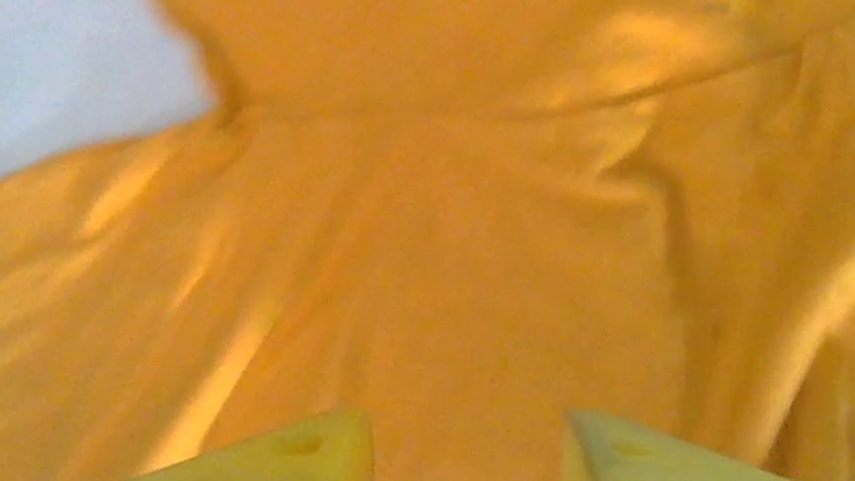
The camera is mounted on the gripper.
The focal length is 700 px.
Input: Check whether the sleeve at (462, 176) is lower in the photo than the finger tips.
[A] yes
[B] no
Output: [B] no
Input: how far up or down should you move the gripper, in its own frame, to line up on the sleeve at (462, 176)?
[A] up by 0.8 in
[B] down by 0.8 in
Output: [B] down by 0.8 in
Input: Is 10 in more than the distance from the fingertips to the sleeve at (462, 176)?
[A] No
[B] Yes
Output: [B] Yes
